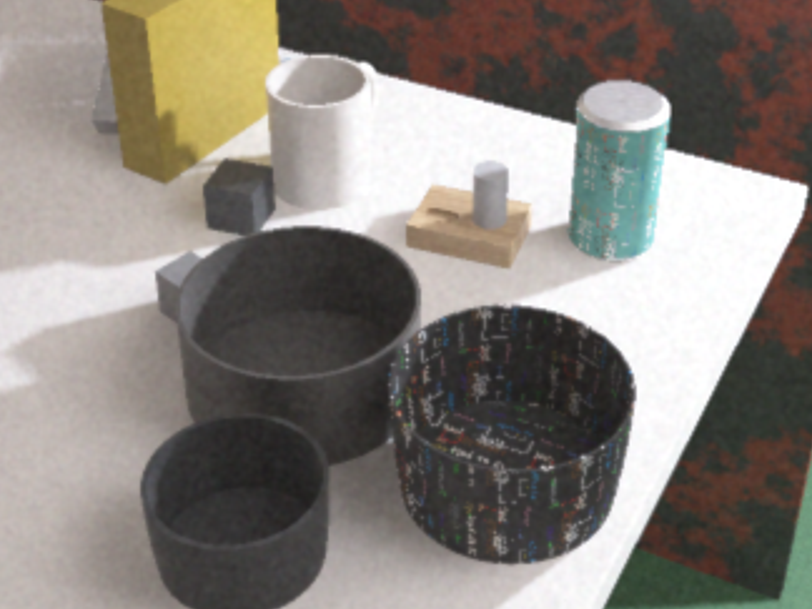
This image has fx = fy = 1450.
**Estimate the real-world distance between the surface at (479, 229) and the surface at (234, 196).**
About 185 millimeters

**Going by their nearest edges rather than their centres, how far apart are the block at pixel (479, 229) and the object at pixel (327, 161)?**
About 54 millimeters

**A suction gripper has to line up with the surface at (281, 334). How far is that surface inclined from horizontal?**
About 0°

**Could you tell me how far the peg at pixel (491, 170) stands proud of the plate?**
About 44 millimeters

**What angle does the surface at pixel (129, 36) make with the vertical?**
About 0°

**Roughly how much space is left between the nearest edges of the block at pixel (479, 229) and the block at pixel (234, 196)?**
About 112 millimeters

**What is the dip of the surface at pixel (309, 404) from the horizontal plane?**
About 90°

